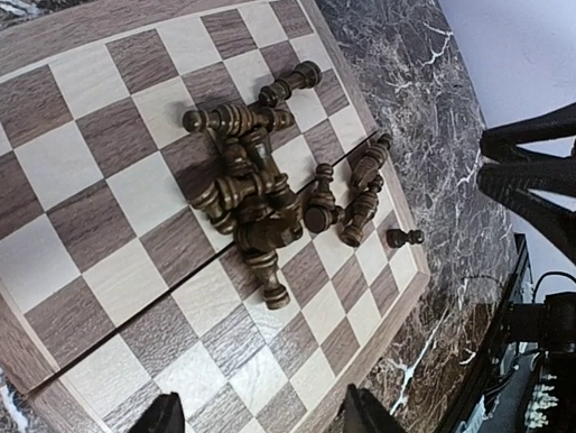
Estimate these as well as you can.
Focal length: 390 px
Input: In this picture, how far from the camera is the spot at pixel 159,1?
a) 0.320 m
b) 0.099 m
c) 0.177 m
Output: c)
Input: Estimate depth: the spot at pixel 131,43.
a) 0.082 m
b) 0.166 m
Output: b)
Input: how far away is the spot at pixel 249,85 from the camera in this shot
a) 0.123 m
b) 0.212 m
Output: b)
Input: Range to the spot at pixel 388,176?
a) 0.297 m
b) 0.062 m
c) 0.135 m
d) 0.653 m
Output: a)
